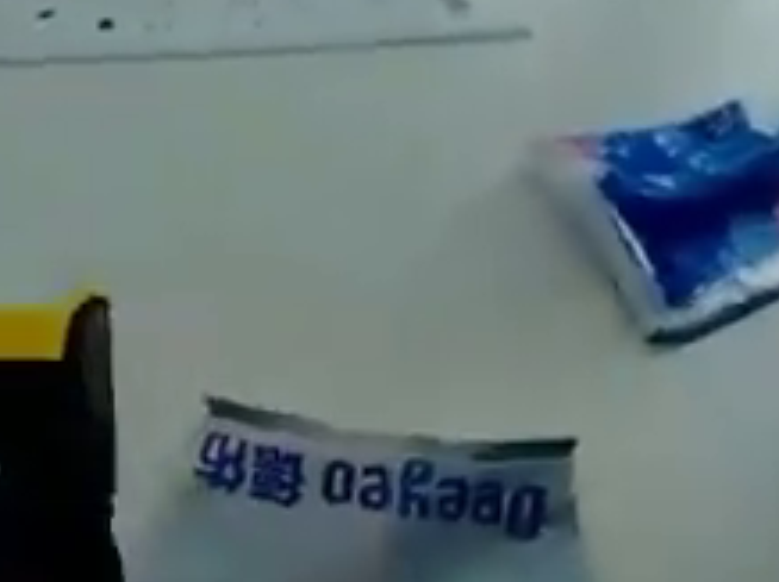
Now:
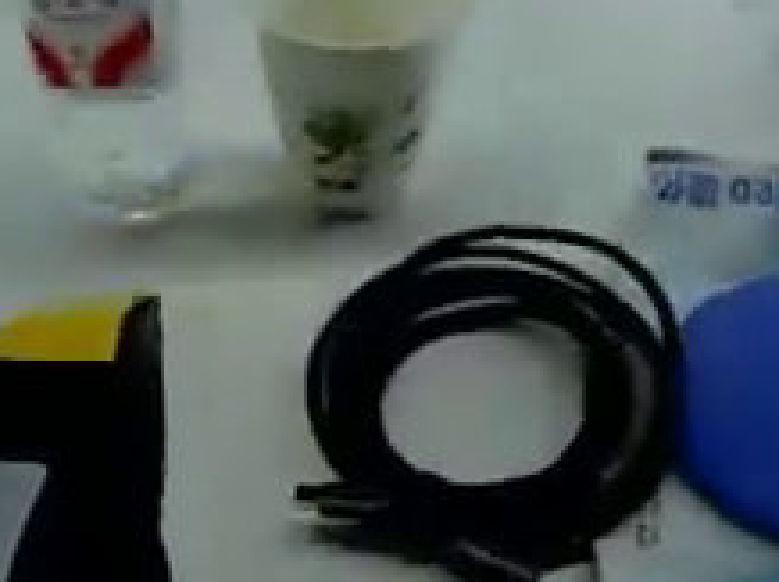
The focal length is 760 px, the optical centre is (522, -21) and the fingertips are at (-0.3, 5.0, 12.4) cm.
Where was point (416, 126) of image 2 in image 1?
out of view
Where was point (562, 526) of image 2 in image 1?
out of view
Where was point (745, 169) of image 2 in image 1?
[351, 446]
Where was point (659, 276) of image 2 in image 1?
out of view
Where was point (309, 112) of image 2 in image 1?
out of view
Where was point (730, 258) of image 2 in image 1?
out of view
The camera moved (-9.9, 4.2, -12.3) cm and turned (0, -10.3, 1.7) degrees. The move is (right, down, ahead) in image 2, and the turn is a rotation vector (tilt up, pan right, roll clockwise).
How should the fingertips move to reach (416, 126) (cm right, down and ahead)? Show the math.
Same point in image 1: out of view, so can't triangulate
Depth by eye ≈ 26.3 cm
Right of the camera ≈ -3.8 cm
Down from the camera ≈ 5.2 cm
From the fingertips = (right, down, depth) - fingertips = (-3.8, 5.2, 26.3) - (-0.3, 5.0, 12.4) = (-3.5, 0.2, 13.9) cm
Between the fingers? no
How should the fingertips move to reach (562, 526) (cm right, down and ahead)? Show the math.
Same point in image 1: out of view, so can't triangulate
Depth by eye ≈ 15.9 cm
Right of the camera ≈ 1.0 cm
Down from the camera ≈ 14.2 cm
From the fingertips = (right, down, depth) - fingertips = (1.0, 14.2, 15.9) - (-0.3, 5.0, 12.4) = (1.3, 9.2, 3.5) cm
Between the fingers? no
